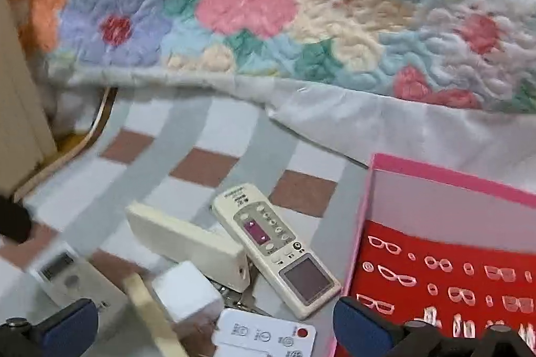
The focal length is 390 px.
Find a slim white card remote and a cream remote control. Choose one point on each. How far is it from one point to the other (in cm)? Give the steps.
Slim white card remote: pixel (286, 341), depth ≈ 31.4 cm
Cream remote control: pixel (290, 266), depth ≈ 34.4 cm
Offset in the image plane ≈ 6.1 cm
Depth offset = 34.4 - 31.4 = 3.0 cm
Straight-line distance = √(offset in the image plane² + depth offset²) = √(6.1² + 3.0²) = 6.8 cm
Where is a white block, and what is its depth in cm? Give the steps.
Pixel: (187, 296)
Edge pixels: (172, 267), (205, 325)
Size in pixels = √((205 - 172)² + (325 - 267)²) = 67 px
Actual size ≈ 6.0 cm
Distance = focal length · actual size / size in pixels = 390 · 6.0 / 67 = 34.9 cm
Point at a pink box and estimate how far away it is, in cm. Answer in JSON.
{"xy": [420, 199], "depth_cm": 32.4}
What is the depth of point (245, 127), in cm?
52.9
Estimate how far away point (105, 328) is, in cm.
33.3
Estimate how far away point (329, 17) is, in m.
0.408
